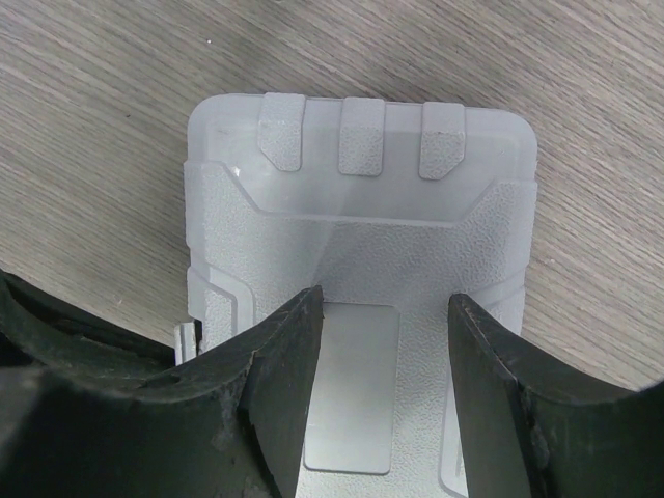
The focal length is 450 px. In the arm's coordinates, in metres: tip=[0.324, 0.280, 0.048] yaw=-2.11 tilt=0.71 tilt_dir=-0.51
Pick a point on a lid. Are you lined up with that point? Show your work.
Lid: at (364, 218)
Going straight down, the gripper lands at: (381, 300)
Error right in the image ≈ -0.006 m
Error up in the image ≈ 0.027 m
Image right, in the arm's axes = (cos(yaw), sin(yaw)) = (cos(-2.11), sin(-2.11)) = (-0.513, -0.858)
Image up, in the arm's axes = (-sin(yaw), cos(yaw)) = (0.858, -0.513)
Move = error right * image right + error up * image up = -0.006 * (-0.513, -0.858) + 0.027 * (0.858, -0.513) = (0.026, -0.009) m
New position = tip + move = (0.324, 0.280) + (0.026, -0.009) = (0.350, 0.271) m
Length of the move = sqrt(0.026^2 + (-0.009)^2) = 0.028 m
Lined up (within 0.02 m)? 0.028 >= 0.02, so no
